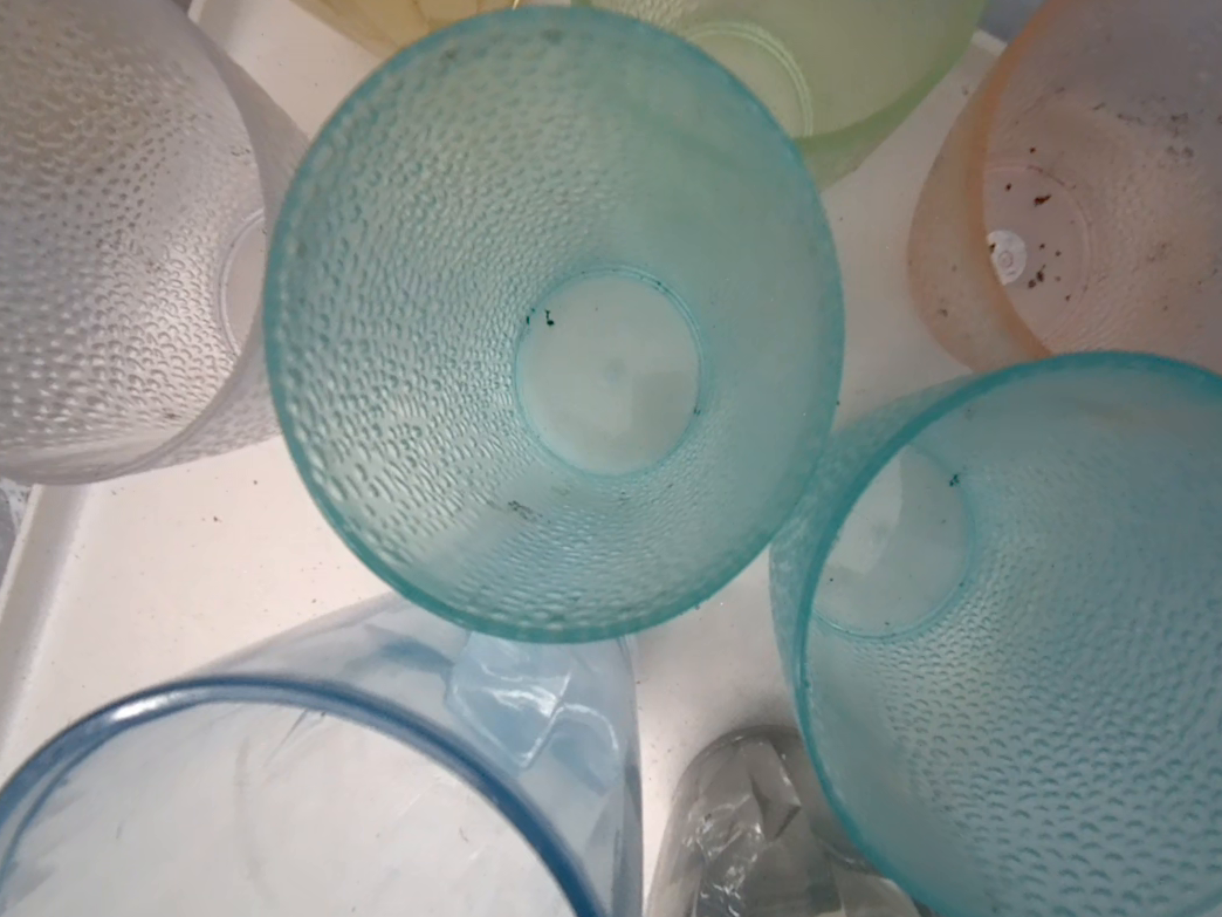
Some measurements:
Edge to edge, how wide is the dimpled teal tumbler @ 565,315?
Looks like 3 inches.
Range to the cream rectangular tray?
About 9 inches from the camera.
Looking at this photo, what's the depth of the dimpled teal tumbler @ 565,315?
That's 9 inches.
